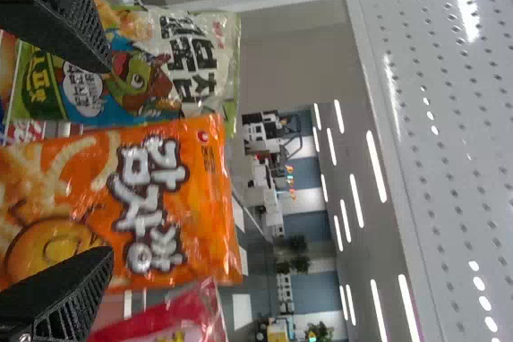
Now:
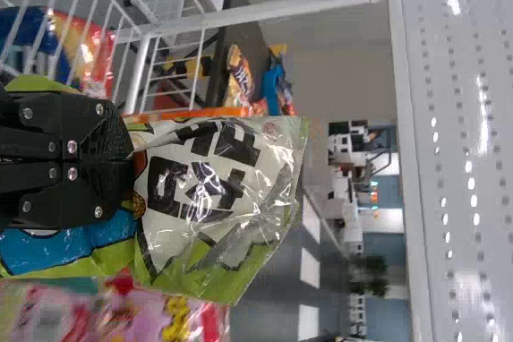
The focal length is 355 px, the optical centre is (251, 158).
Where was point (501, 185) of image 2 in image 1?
[475, 175]
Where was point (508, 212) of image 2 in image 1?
[484, 199]
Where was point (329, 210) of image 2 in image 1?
[251, 199]
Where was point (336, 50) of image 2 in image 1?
[251, 42]
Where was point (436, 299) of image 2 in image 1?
[436, 292]
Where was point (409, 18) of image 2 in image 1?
[368, 15]
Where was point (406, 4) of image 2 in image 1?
[362, 0]
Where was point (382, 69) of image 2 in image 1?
[296, 59]
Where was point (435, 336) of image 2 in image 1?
[441, 328]
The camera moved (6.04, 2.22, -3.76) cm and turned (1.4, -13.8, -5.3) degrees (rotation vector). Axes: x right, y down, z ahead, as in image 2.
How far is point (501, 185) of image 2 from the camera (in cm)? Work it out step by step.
In image 1: (475, 175)
Lens distortion: small
With the camera's turn undone = (475, 175) rotated by (-1.4, 13.8, 5.3) degrees = (616, 218)
Disparity in x = 616 - 501 = 115 px
Pixels from centre = 616 - 251 = 365 px
Depth = (focal length · move right - pixels from centre · move ahead) / disparity = (355 · 6.04 - 365 · (-3.76)) / 115 = (2144.2 - (-1372.4)) / 115 = 3516.6 / 115 = 30.6 cm
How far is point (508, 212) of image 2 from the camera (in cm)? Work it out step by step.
In image 1: (484, 199)
Lens distortion: small
With the camera's turn undone = (484, 199) rotated by (-1.4, 13.8, 5.3) degrees = (627, 249)
Disparity in x = 627 - 508 = 119 px
Pixels from centre = 627 - 251 = 376 px
Depth = (focal length · move right - pixels from centre · move ahead) / disparity = (355 · 6.04 - 376 · (-3.76)) / 119 = (2144.2 - (-1413.76)) / 119 = 3557.96 / 119 = 29.9 cm
